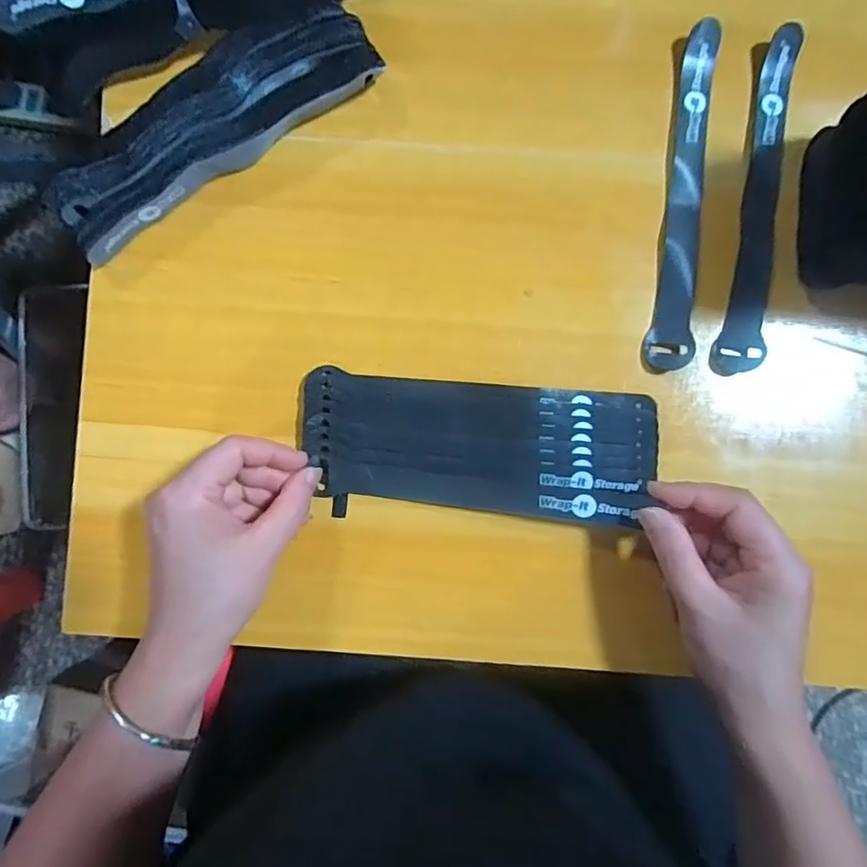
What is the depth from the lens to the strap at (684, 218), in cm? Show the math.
Edge pixels: (695, 24), (665, 372)
Real span parallel to the image plane: about 20.4 cm
Span in pixels = sqrt((695 - 665)^2 + (372 - 24)^2) = 349 px
Focal length: about 570 px
Distance = focal length * real span / span in pixels = 570 * 20.4 / 349 = 33.3 cm
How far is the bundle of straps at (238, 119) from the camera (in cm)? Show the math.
Edge pixels: (61, 221), (359, 21)
Real span parallel to the image plane: about 20.7 cm
Span in pixels = sqrt((359 - 61)^2 + (221 - 21)^2) = 359 px
Distance = focal length * real span / span in pixels = 570 * 20.7 / 359 = 32.9 cm
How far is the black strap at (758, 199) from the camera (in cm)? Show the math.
Edge pixels: (779, 27), (738, 374)
Real span parallel to the image plane: about 20.4 cm
Span in pixels = sqrt((779 - 738)^2 + (374 - 27)^2) = 349 px
Distance = focal length * real span / span in pixels = 570 * 20.4 / 349 = 33.3 cm
